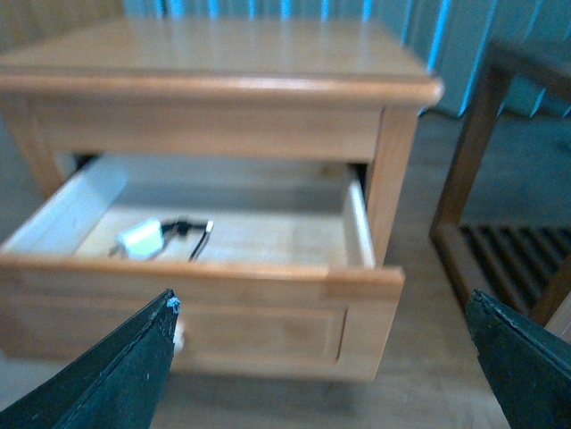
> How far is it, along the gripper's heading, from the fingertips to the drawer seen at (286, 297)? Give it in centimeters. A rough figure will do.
13 cm.
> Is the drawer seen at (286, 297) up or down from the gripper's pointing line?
Down.
